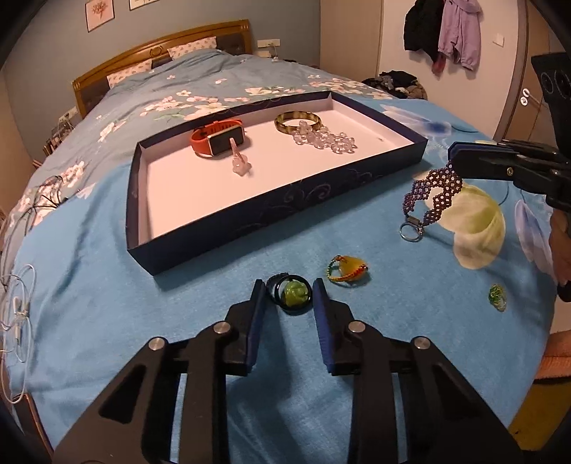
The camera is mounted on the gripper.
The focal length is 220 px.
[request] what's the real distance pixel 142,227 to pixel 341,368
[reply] The real-world distance between pixel 142,227 and pixel 341,368 is approximately 169 millimetres.
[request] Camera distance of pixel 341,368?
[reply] The depth of pixel 341,368 is 63 millimetres.
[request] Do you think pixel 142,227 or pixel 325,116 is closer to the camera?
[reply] Of pixel 142,227 and pixel 325,116, the one in front from the camera's view is pixel 142,227.
